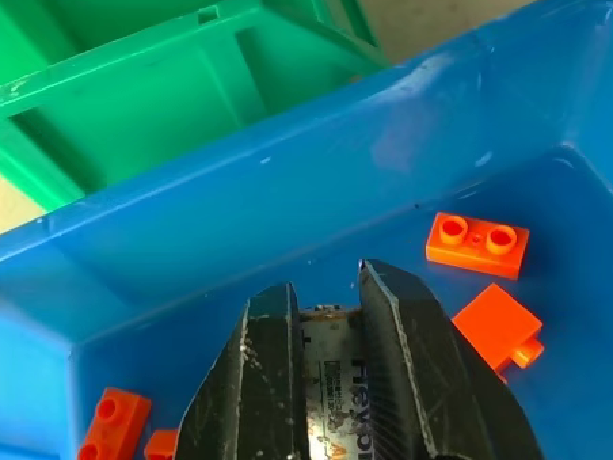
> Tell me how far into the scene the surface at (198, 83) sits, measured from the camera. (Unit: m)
The depth is 0.19 m.
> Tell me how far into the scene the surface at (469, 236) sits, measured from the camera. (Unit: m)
The depth is 0.18 m.
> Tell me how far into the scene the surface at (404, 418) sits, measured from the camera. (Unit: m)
The depth is 0.06 m.
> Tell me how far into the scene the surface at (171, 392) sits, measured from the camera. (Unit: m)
The depth is 0.19 m.
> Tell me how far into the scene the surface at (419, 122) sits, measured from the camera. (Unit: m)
The depth is 0.17 m.
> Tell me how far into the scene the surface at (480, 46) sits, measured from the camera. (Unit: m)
The depth is 0.16 m.
